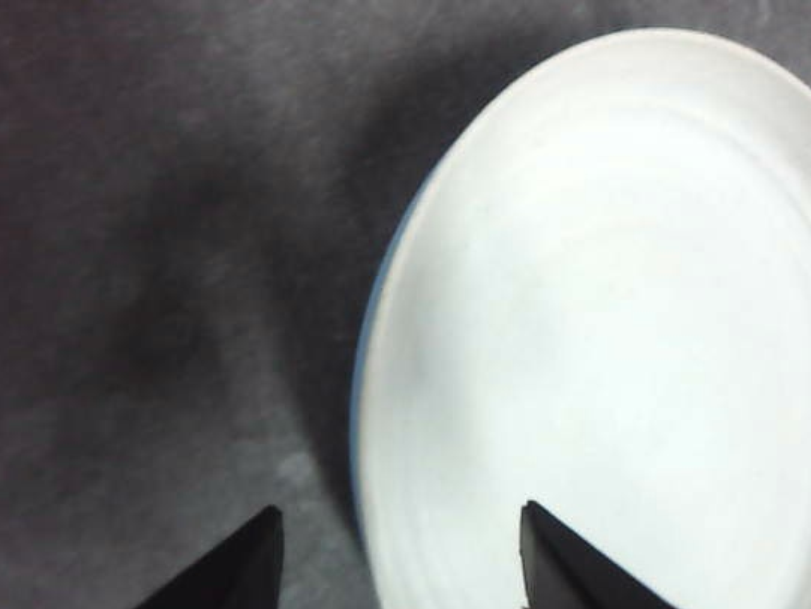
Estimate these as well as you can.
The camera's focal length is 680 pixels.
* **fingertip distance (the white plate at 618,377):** 9.8 cm
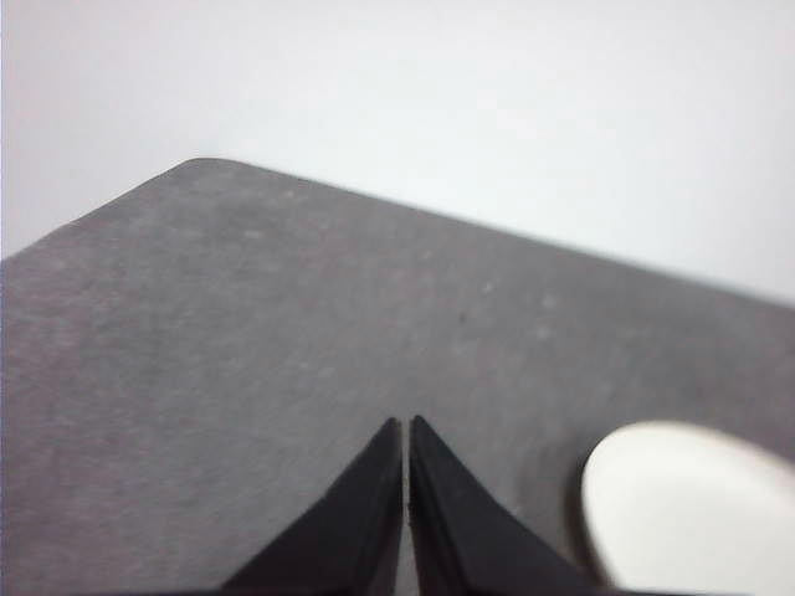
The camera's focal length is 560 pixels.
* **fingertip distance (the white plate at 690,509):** 29.4 cm
